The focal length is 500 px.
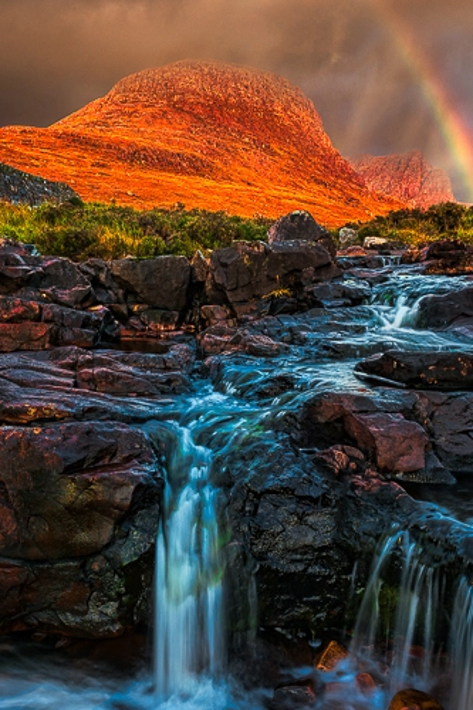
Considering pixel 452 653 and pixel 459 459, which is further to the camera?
pixel 459 459

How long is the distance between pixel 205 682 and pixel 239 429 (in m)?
3.13

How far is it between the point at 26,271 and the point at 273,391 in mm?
6399

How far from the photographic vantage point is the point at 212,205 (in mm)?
43964

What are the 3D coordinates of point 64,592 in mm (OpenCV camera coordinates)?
(-1946, 2666, 5579)

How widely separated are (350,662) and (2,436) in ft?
15.0

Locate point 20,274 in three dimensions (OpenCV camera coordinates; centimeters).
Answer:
(-488, -183, 1090)

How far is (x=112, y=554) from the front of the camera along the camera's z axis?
5726 mm

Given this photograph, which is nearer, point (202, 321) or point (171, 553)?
point (171, 553)

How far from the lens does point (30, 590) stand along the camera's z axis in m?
5.56

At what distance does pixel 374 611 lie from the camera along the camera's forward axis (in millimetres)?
5581

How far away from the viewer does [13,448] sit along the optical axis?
582 cm

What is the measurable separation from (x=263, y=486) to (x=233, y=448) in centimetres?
97

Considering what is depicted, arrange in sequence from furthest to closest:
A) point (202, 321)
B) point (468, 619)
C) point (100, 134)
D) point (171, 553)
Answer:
point (100, 134) → point (202, 321) → point (171, 553) → point (468, 619)

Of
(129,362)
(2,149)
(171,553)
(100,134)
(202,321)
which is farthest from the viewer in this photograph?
(100,134)

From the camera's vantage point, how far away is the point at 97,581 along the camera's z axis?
5.63 m

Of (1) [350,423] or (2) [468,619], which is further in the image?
(1) [350,423]

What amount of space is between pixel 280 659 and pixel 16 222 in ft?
56.1

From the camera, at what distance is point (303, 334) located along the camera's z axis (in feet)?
38.9

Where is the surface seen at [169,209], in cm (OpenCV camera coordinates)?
(-458, -992, 3324)

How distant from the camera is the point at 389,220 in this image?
93.6 ft

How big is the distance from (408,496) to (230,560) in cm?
217

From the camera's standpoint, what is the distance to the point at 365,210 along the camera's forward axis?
72.1 metres
